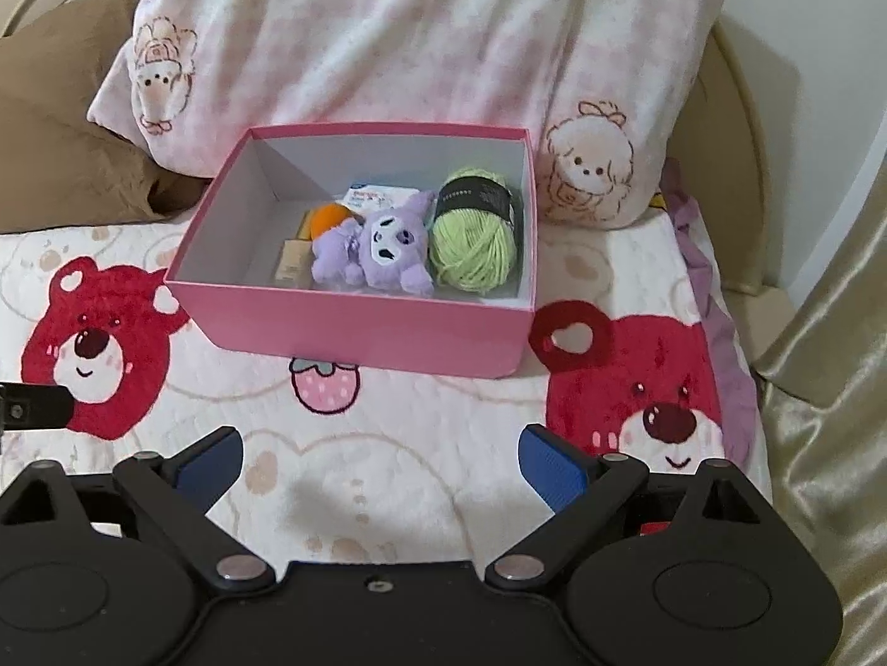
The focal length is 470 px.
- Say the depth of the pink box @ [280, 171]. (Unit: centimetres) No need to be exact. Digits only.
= 48
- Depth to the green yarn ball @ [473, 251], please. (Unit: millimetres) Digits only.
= 379
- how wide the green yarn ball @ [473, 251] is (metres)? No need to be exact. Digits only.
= 0.07
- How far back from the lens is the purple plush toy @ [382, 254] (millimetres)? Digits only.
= 379
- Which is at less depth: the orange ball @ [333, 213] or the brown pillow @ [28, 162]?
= orange ball
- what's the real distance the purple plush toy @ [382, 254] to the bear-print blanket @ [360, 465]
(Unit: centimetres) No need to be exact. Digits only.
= 17
